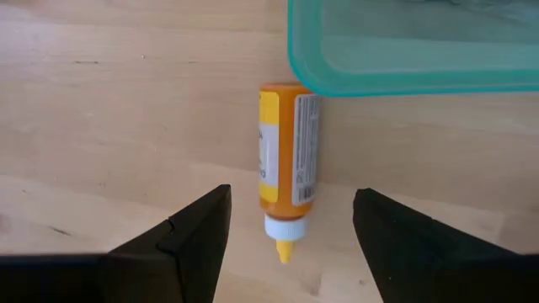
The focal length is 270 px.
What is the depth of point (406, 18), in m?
0.140
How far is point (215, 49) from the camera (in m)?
0.173
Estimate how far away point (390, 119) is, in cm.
15.7
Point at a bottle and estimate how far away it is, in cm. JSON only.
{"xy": [286, 160], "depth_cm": 15.2}
